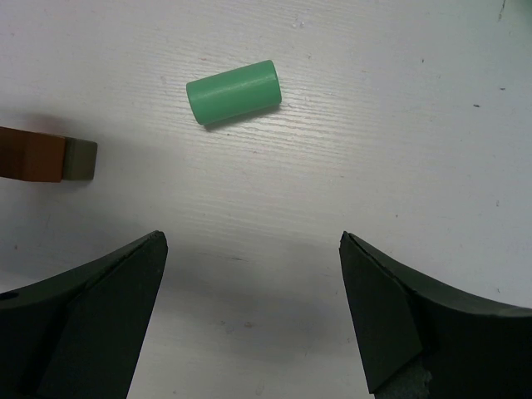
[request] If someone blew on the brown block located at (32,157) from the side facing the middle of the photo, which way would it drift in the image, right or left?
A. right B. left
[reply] B
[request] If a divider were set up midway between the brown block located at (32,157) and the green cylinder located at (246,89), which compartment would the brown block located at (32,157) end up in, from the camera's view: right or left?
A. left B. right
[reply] A
